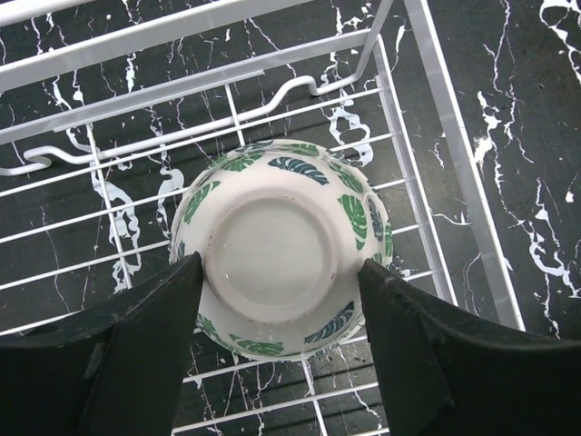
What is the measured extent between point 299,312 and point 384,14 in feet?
0.457

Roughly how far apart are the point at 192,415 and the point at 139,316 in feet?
0.645

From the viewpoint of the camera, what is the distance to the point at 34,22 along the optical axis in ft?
0.824

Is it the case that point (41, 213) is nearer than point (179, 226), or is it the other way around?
point (179, 226)

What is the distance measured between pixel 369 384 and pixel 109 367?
20.4 centimetres

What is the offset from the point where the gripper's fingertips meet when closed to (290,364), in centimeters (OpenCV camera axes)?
(0.6, 7.9, 9.2)

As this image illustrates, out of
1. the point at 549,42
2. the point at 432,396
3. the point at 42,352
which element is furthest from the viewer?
the point at 549,42

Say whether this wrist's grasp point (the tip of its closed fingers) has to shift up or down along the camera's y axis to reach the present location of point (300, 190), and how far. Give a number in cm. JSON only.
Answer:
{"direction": "up", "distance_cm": 3.0}

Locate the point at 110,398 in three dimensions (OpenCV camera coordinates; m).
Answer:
(-0.034, 0.035, 0.070)

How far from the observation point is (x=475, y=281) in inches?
9.26

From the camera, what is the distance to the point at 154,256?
0.246 m

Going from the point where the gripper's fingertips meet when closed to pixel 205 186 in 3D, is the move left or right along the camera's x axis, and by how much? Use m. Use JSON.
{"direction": "left", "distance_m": 0.029}

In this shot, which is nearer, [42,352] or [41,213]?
[42,352]

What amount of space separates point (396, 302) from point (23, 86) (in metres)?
0.291

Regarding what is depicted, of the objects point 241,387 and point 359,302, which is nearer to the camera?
point 359,302

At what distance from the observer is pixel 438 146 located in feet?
0.777

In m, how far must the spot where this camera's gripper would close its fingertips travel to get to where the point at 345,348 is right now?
0.120

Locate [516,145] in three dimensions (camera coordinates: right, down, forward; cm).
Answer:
(15.5, -5.0, 23.4)

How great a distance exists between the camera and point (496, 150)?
235mm

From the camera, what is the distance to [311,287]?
0.422ft

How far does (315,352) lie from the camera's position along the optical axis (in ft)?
0.474

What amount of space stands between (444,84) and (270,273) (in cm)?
9.6

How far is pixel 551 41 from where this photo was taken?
23.3cm

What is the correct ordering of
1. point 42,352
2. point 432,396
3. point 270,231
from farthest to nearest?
point 270,231 → point 432,396 → point 42,352

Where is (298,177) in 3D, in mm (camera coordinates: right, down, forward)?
(5, -16, 131)

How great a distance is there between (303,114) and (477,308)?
0.570ft

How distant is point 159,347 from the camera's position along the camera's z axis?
9.6 cm
